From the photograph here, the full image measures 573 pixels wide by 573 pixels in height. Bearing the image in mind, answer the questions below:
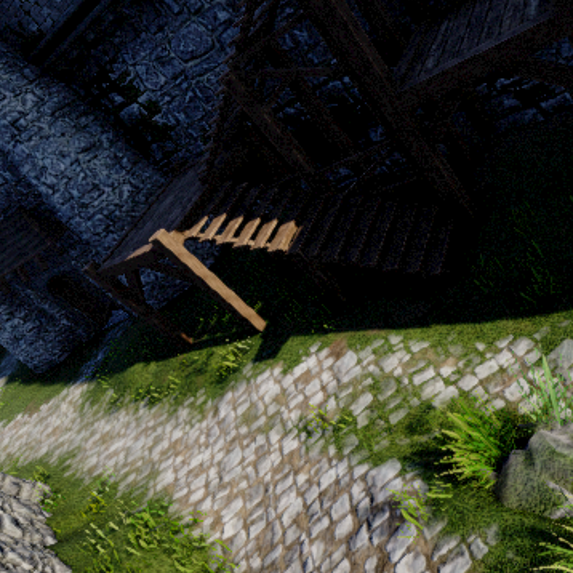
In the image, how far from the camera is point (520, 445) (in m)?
5.30

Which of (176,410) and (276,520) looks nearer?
(276,520)

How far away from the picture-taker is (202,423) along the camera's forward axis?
37.7 feet

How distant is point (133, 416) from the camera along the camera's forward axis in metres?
14.2

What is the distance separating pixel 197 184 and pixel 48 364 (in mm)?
13656

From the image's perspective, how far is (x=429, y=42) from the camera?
9.02 m

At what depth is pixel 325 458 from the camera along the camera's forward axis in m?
7.93

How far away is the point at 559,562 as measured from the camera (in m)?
3.62

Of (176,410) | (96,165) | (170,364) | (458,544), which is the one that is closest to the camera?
(458,544)

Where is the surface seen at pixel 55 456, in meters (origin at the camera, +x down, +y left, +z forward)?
(4.75, 6.33, 15.88)

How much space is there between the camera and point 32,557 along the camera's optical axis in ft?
28.7

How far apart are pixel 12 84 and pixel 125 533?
11849mm

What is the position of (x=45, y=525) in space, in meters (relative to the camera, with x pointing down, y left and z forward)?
(4.58, 4.51, 10.97)

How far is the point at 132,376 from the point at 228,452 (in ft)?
21.4

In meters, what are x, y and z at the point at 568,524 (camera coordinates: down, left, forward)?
(2.07, -2.48, 4.26)

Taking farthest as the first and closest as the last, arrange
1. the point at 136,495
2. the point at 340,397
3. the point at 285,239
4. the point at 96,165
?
the point at 96,165
the point at 136,495
the point at 285,239
the point at 340,397

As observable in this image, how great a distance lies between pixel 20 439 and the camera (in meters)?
19.3

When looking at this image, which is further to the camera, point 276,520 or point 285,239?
point 285,239

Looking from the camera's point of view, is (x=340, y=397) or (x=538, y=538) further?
(x=340, y=397)

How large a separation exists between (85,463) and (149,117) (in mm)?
9750

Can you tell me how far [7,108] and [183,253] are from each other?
7.69 metres

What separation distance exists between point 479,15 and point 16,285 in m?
18.8

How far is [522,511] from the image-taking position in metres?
4.68
